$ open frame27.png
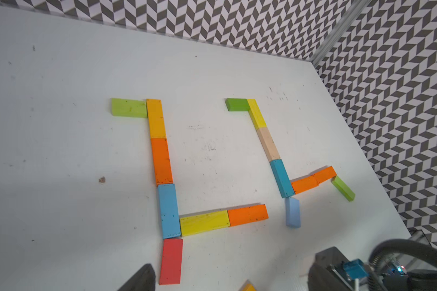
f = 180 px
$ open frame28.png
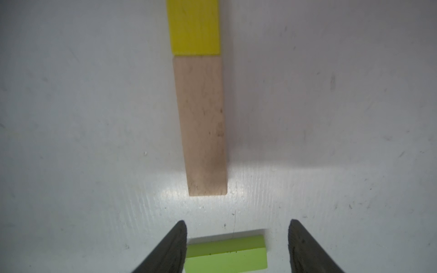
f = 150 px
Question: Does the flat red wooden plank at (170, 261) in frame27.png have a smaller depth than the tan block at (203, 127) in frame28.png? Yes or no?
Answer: no

